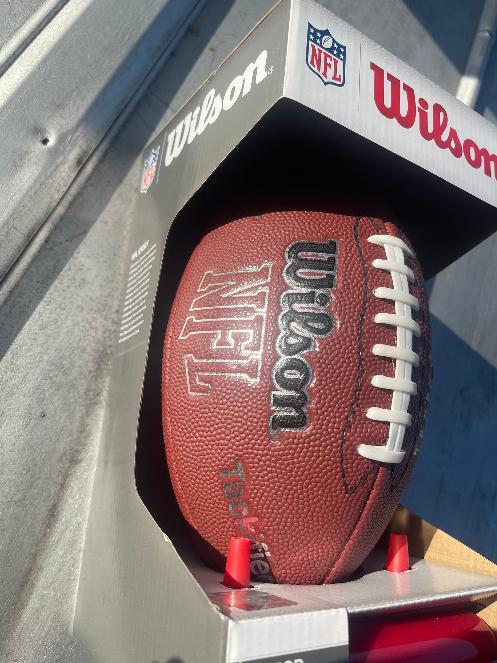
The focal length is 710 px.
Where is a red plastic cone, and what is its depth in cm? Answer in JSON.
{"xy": [238, 564], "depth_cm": 39.9}
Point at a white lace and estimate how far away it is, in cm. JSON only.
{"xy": [394, 352], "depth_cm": 42.4}
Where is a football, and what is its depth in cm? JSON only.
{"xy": [295, 390], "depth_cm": 41.0}
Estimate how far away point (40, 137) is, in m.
0.519
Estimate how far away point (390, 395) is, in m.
0.423
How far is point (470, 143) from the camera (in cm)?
46.1
